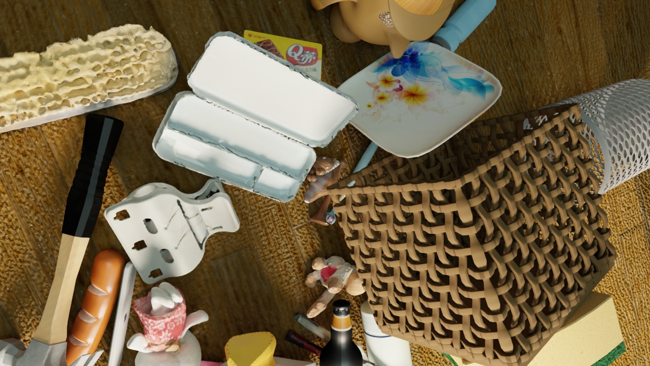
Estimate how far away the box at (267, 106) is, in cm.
58.3
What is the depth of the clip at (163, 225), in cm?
59.3
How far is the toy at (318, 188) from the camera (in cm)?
66.5
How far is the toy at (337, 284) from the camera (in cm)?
67.6
